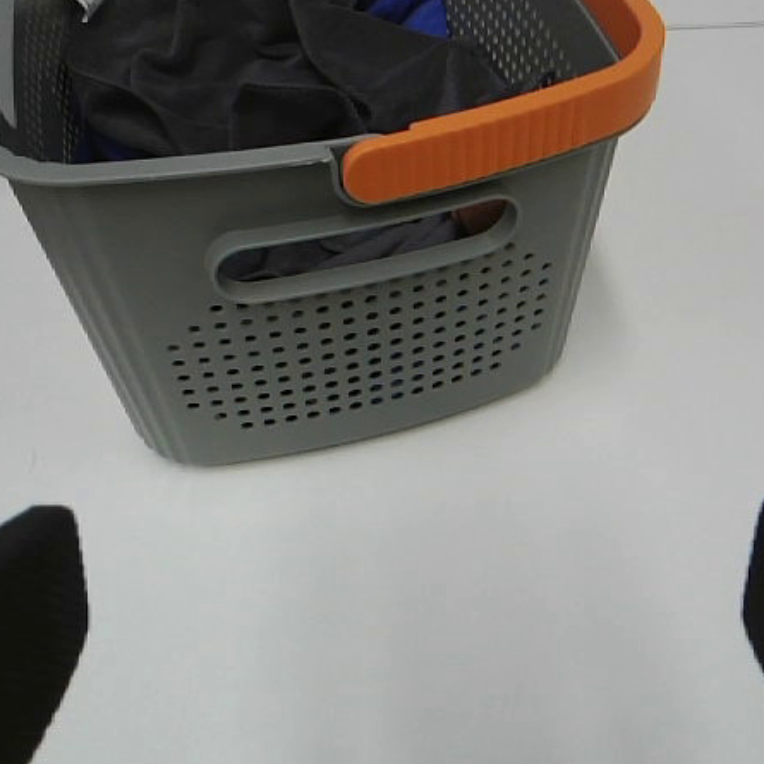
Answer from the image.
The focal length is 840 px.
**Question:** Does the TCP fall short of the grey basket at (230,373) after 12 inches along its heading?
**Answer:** No

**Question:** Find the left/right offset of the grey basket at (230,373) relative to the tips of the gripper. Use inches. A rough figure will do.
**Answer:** 3 inches to the left

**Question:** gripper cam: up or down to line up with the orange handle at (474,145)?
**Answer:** Up

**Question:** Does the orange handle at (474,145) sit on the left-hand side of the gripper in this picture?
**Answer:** No

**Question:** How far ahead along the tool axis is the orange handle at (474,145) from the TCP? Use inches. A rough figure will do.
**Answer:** Approximately 8 inches

